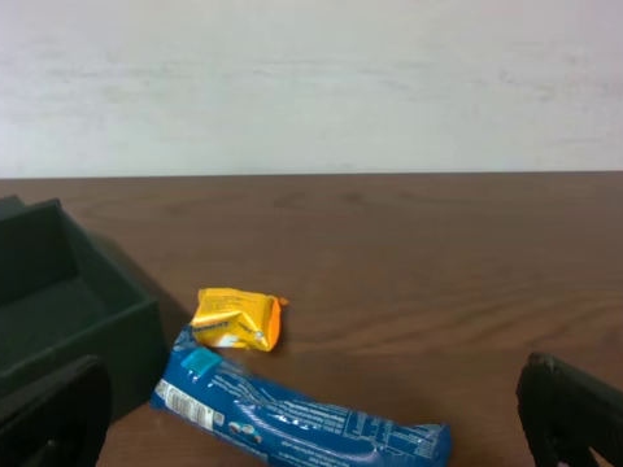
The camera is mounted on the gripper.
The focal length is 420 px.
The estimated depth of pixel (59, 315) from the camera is 35.0 cm.
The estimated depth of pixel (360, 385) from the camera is 29.3 cm.
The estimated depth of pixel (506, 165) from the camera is 62.2 cm.
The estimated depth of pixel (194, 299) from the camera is 37.2 cm.
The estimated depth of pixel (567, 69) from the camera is 55.9 cm.
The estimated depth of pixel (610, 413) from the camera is 6.8 cm.
